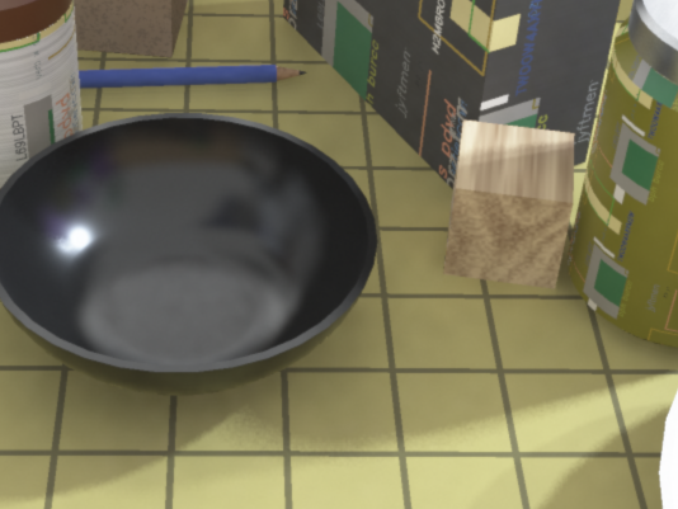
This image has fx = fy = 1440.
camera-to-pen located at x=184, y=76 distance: 23.9 inches
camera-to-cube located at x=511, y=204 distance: 20.0 inches
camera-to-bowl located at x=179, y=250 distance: 20.8 inches
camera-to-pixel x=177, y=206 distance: 21.1 inches
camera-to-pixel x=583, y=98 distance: 22.1 inches
